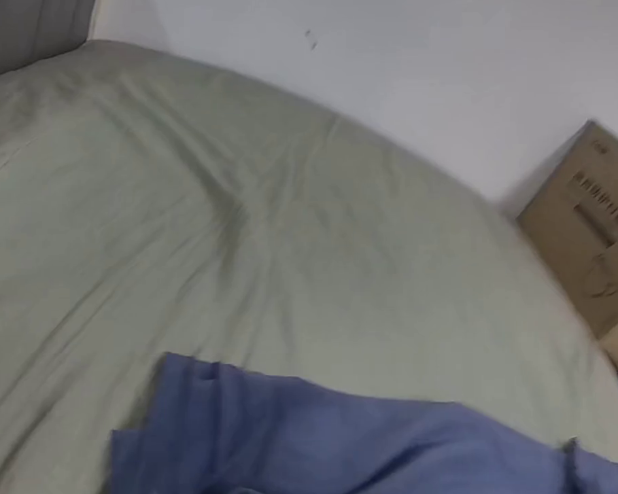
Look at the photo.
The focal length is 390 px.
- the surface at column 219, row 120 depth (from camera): 61.2 centimetres.
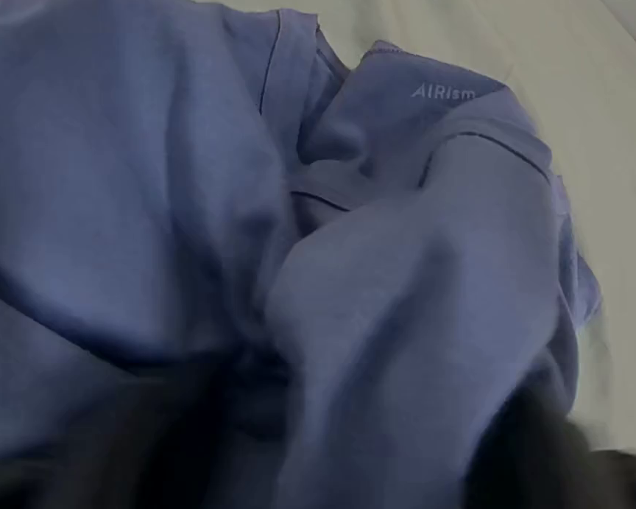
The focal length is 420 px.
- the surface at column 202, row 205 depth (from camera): 11.7 centimetres.
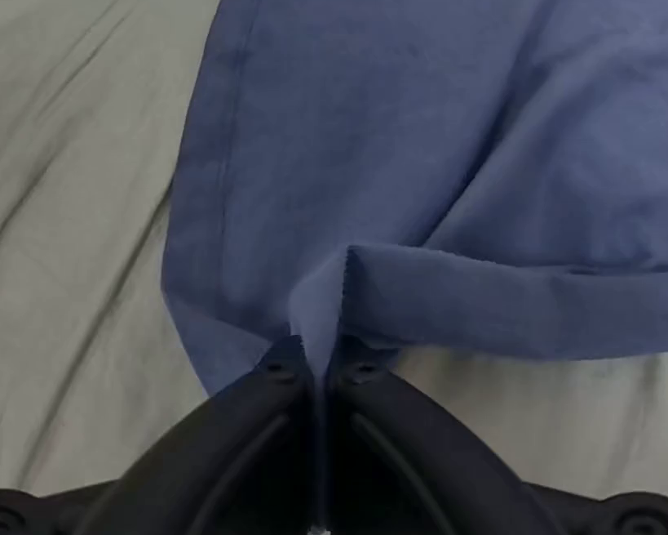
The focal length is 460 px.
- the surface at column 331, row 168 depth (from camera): 17.3 centimetres.
